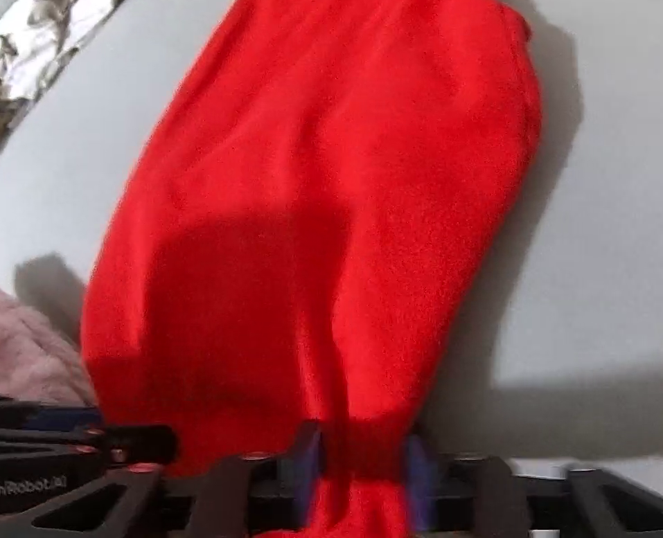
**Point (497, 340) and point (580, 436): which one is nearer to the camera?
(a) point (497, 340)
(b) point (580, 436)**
b

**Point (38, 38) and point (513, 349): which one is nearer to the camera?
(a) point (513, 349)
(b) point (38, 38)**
a

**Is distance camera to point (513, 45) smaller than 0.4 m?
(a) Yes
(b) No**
a

